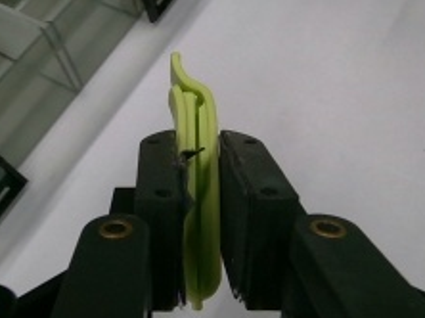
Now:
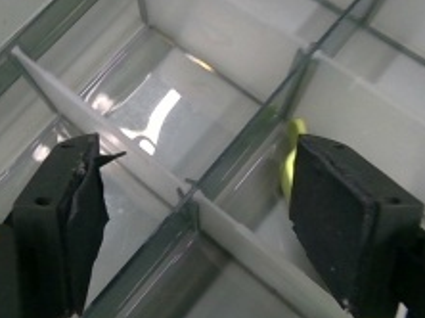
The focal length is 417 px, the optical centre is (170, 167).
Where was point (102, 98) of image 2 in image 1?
out of view
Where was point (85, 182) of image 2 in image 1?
on the gripper
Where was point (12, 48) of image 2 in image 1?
out of view
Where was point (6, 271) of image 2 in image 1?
on the gripper
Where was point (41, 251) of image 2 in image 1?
on the gripper
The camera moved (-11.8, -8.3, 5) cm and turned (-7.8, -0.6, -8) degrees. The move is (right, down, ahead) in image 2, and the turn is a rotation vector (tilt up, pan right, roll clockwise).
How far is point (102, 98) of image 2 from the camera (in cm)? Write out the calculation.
Same point in image 1: out of view, so can't triangulate
Estimated depth ≈ 15.3 cm
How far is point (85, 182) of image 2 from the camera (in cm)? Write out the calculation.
Same point in image 1: it moves with the camera, so can't triangulate
Estimated depth ≈ 8.5 cm
